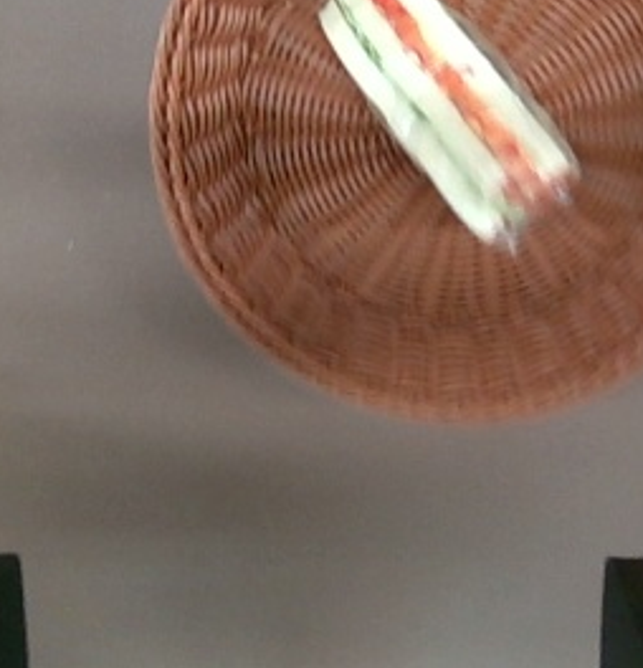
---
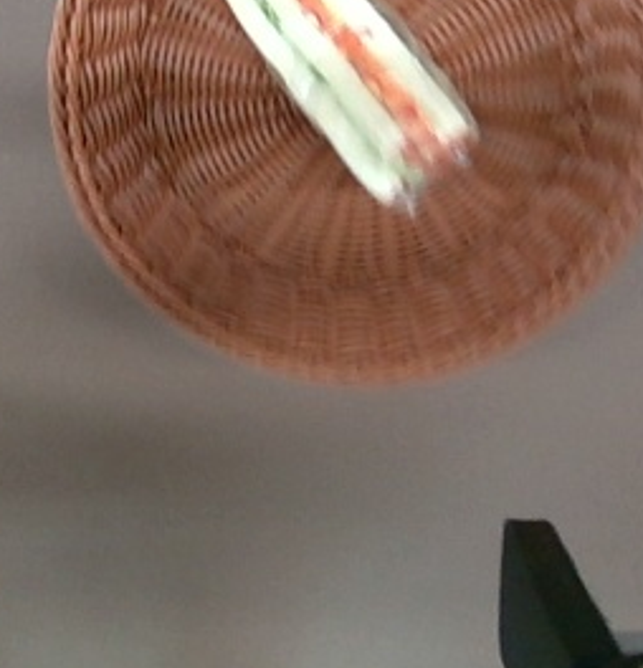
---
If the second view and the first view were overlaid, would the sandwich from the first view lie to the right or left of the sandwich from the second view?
right
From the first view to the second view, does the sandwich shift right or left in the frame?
left
